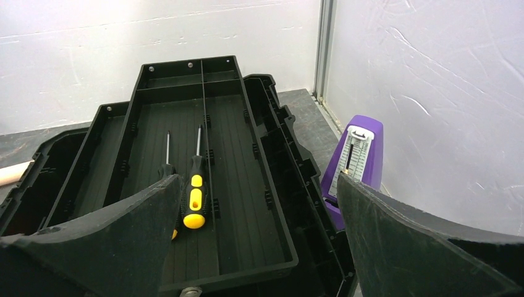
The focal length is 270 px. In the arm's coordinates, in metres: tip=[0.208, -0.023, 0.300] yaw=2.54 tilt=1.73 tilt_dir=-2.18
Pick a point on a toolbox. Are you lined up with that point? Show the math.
Toolbox: at (268, 247)
Spot straight below the gripper: (268, 262)
Offset right in the picture ≈ 0.000 m
Offset up in the picture ≈ 0.014 m
Picture right, in the arm's axes = (cos(yaw), sin(yaw)) = (cos(2.54), sin(2.54)) = (-0.824, 0.566)
Picture up, in the arm's axes = (-sin(yaw), cos(yaw)) = (-0.566, -0.824)
Move = offset right * picture right + offset up * picture up = 0.000 * (-0.824, 0.566) + 0.014 * (-0.566, -0.824) = (-0.008, -0.012) m
Target = tip + move = (0.208, -0.023) + (-0.008, -0.012) = (0.200, -0.035) m
Length of the move = sqrt((-0.008)^2 + (-0.012)^2) = 0.014 m
Lined up (within 0.02 m)? 0.014 < 0.02, so yes
